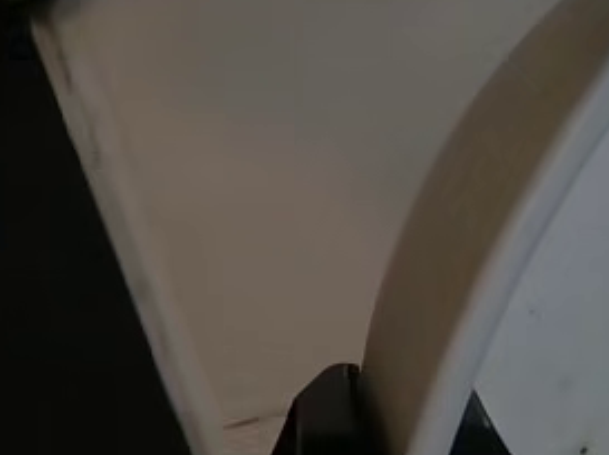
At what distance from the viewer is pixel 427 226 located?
0.283ft

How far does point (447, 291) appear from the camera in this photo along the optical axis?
70 millimetres

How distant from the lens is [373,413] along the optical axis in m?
0.081

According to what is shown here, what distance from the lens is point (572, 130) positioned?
63 millimetres

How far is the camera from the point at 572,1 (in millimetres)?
86
